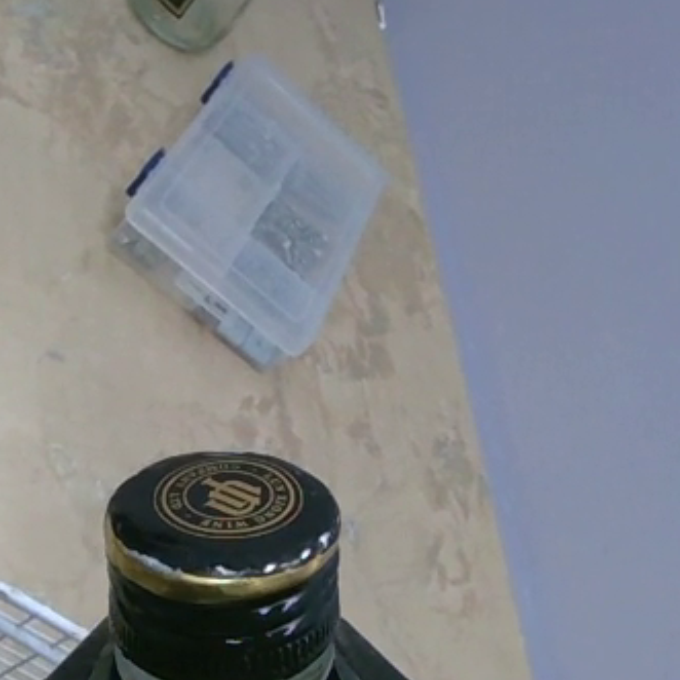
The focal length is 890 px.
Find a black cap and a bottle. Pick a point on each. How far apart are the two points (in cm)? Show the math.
Black cap: at (222, 520), depth ~ 10.6 cm
Bottle: at (185, 7), depth ~ 61.0 cm
Difference in the image plane ~ 29.6 cm
Depth difference = 61.0 - 10.6 = 50.4 cm
Straight-line distance = sqrt(difference in the image plane**2 + depth difference**2) = sqrt(29.6**2 + 50.4**2) = 58.4 cm
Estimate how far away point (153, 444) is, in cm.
49.4
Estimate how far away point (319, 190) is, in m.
0.61
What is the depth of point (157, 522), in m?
0.11
